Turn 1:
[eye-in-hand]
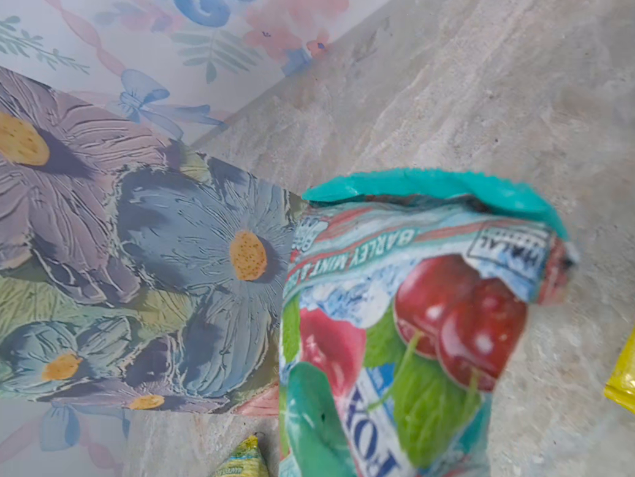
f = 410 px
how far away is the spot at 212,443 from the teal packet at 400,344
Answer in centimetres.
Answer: 48.0 centimeters
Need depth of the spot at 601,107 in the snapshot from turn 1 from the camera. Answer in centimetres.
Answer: 26.1 centimeters
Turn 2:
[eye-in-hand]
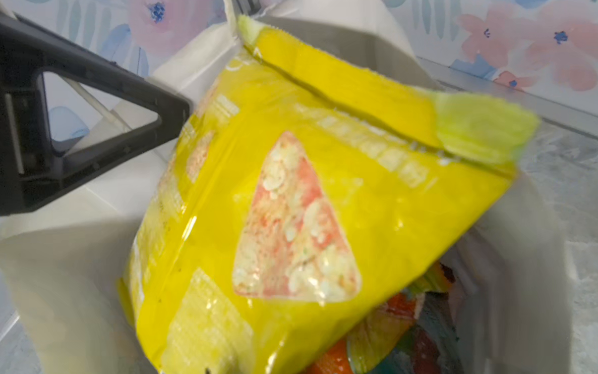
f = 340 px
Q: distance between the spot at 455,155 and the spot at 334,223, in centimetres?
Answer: 2.9 centimeters
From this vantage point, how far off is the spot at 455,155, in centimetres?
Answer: 7.2 centimeters
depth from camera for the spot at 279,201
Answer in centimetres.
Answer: 9.1 centimeters
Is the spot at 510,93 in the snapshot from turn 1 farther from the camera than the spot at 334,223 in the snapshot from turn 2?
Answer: yes
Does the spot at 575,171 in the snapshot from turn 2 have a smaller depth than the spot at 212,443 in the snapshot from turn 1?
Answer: yes
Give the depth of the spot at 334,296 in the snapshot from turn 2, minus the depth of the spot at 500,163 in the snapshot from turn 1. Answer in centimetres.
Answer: -23.2 centimeters
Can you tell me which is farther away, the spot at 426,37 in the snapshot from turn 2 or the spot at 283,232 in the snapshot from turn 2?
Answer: the spot at 426,37 in the snapshot from turn 2
